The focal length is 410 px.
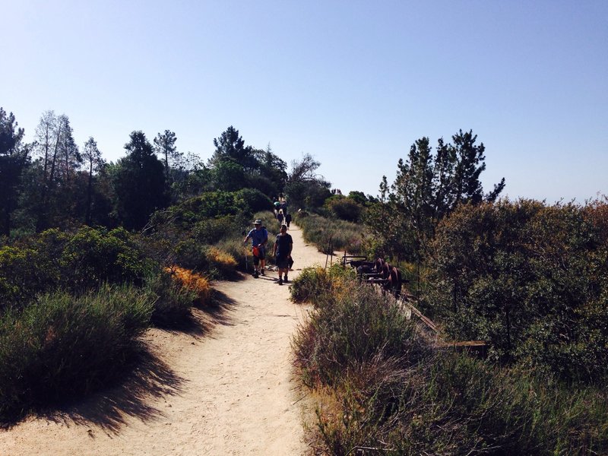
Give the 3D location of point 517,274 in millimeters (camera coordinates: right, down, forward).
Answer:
(3840, 839, 7391)

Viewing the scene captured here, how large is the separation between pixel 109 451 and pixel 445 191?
1248 cm

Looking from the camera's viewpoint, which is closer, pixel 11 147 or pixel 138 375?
pixel 138 375

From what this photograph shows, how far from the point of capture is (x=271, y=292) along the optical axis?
11102 millimetres

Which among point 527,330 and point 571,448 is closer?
point 571,448

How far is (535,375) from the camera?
5445 mm

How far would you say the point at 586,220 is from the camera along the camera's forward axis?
7410 millimetres

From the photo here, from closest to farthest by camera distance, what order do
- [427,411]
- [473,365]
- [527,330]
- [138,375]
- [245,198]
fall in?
[427,411] < [473,365] < [138,375] < [527,330] < [245,198]

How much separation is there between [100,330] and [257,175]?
50.6 metres

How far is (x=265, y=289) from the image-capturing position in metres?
11.5

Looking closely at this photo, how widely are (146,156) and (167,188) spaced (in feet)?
17.0

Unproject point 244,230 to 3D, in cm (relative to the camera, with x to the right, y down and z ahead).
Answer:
(-222, 10, 1529)

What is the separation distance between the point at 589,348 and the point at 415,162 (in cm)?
955

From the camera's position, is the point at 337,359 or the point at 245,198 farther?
the point at 245,198

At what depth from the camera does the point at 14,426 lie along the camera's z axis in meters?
3.86

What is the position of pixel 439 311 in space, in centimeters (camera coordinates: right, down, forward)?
(270, 167, 820)

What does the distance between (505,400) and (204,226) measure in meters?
16.0

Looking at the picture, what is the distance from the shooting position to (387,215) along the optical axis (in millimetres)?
14375

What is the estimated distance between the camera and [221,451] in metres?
3.96

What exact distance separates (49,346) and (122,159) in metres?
38.4

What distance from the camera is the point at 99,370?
480cm

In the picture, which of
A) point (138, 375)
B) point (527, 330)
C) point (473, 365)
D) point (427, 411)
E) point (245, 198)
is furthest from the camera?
point (245, 198)

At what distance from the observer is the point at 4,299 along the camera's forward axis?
554 centimetres
